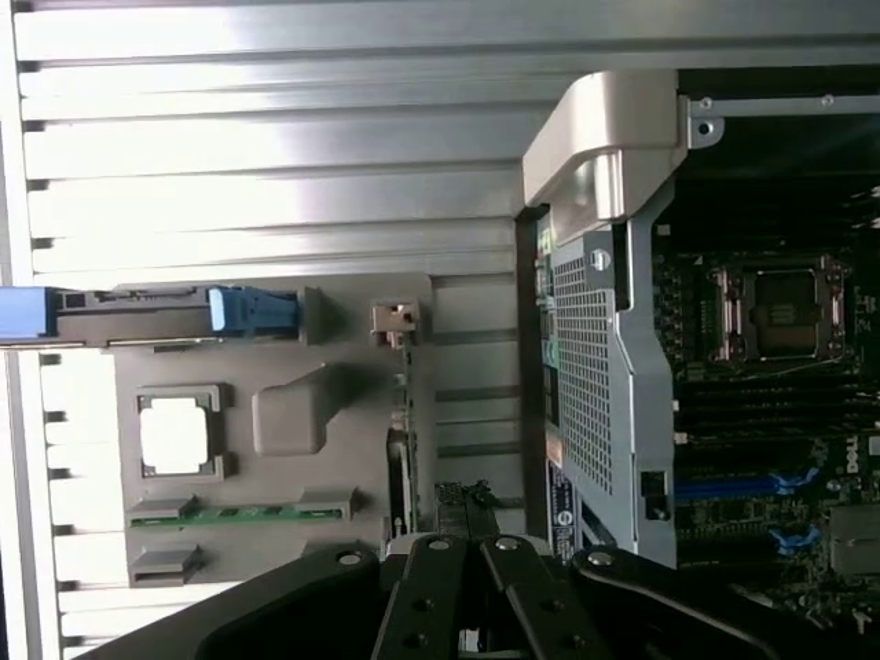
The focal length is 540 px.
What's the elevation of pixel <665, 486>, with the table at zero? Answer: about 157 millimetres
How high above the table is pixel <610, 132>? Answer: about 160 millimetres
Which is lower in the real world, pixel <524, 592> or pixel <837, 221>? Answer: pixel <837, 221>
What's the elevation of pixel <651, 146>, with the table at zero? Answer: about 159 millimetres
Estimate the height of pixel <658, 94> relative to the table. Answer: about 161 millimetres
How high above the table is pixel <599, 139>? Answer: about 158 millimetres
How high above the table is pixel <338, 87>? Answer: about 0 millimetres
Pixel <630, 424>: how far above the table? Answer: about 156 millimetres
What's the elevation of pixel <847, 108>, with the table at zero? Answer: about 153 millimetres
